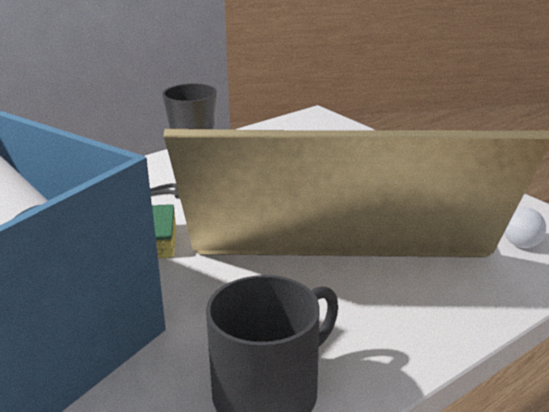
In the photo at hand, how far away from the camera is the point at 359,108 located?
3506 millimetres

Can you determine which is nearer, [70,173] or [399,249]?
[70,173]

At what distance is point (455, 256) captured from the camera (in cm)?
70.9

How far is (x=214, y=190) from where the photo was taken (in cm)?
61.8

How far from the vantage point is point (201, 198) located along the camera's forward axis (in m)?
0.631

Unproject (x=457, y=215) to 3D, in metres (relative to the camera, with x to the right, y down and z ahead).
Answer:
(0.172, 0.009, 0.645)

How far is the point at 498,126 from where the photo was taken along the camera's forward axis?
3368mm

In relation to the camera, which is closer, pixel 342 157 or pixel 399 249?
pixel 342 157

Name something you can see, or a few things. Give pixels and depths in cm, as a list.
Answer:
- ball (526, 227): 70.1 cm
- laptop (352, 190): 61.2 cm

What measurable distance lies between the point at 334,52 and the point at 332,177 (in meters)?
2.853

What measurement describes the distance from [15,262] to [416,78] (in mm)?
3222

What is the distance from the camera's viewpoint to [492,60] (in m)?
3.483

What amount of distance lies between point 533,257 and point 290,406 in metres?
0.345

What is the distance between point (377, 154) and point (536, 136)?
0.414ft

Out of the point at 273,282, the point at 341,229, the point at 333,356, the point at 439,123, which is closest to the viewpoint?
the point at 273,282

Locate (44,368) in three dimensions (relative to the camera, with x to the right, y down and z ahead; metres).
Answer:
(-0.168, 0.119, 0.499)

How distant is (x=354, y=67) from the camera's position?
11.141 feet

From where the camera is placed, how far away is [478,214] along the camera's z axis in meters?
0.641
